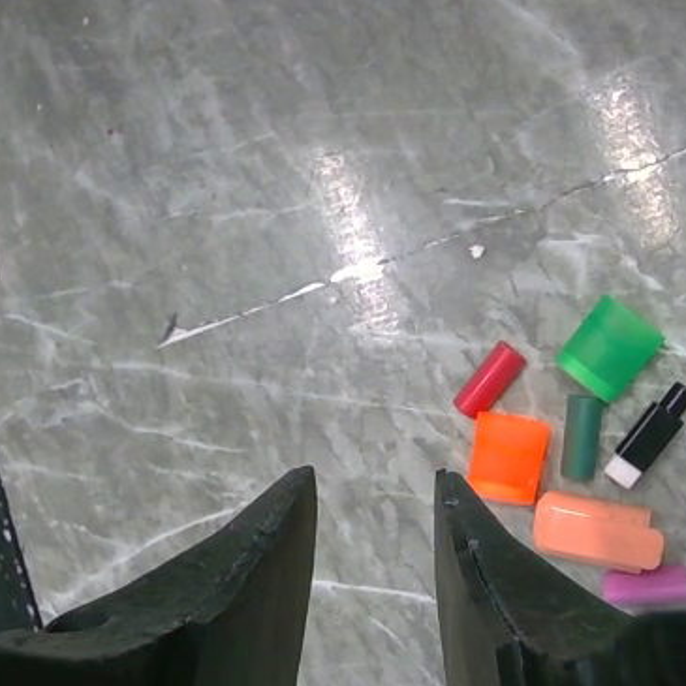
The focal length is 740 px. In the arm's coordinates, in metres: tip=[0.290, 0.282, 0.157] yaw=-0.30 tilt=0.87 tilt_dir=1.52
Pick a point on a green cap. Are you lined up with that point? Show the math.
Green cap: at (615, 343)
Spot straight below the gripper: (487, 431)
Error right in the picture ≈ 0.045 m
Error up in the picture ≈ 0.033 m
Picture right, in the arm's axes = (cos(yaw), sin(yaw)) = (cos(-0.30), sin(-0.30)) = (0.955, -0.296)
Picture up, in the arm's axes = (-sin(yaw), cos(yaw)) = (0.296, 0.955)
Move = error right × picture right + error up × picture up = 0.045 × (0.955, -0.296) + 0.033 × (0.296, 0.955) = (0.053, 0.018) m
Target = tip + move = (0.290, 0.282) + (0.053, 0.018) = (0.343, 0.300) m
Length of the move = √(0.053² + 0.018²) = 0.056 m
Lined up (within 0.02 m)? 0.056 ≥ 0.02, so no
